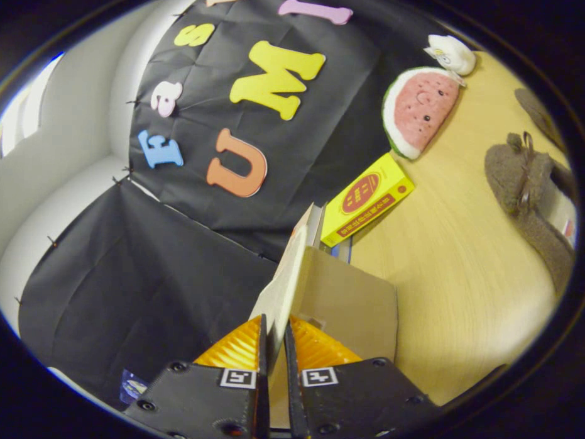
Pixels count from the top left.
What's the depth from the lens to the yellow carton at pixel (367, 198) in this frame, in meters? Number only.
0.445
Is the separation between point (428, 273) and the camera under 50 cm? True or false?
true
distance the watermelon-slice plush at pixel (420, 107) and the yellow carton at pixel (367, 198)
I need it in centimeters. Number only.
28.9
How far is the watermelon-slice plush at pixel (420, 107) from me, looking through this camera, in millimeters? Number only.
306
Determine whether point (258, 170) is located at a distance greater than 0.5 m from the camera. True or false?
true
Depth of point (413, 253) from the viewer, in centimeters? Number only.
27.8
